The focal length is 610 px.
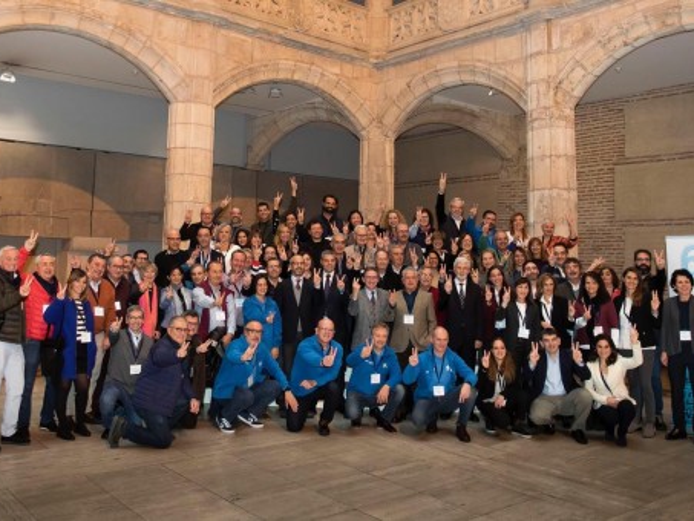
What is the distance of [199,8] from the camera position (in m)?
8.92

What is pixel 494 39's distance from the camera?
950 centimetres

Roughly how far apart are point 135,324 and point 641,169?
9.78 metres

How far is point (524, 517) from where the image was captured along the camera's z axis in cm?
368

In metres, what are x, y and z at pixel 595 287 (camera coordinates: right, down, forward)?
(2.40, 0.26, 6.10)

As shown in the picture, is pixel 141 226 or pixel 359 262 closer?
pixel 359 262

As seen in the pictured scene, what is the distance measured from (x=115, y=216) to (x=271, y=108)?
3.97 meters

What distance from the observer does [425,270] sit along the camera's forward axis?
6.29m

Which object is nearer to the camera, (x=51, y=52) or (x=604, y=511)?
(x=604, y=511)

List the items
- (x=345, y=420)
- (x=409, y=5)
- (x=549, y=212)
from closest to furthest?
(x=345, y=420) < (x=549, y=212) < (x=409, y=5)

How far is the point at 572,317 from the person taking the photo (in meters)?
6.12

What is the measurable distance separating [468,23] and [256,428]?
722 centimetres

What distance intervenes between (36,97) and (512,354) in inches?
383

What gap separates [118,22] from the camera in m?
8.31

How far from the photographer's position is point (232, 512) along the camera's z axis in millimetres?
3546

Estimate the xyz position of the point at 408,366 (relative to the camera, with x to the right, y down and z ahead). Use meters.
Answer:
(0.57, 1.00, 5.81)

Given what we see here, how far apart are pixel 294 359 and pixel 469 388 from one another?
5.45ft

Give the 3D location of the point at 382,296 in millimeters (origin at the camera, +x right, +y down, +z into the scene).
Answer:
(355, 370, 6310)

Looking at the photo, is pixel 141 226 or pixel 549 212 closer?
pixel 549 212

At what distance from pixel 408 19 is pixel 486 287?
242 inches

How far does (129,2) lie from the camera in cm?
839

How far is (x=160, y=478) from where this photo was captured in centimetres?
408

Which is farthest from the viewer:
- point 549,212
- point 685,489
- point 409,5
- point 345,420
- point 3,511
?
point 409,5
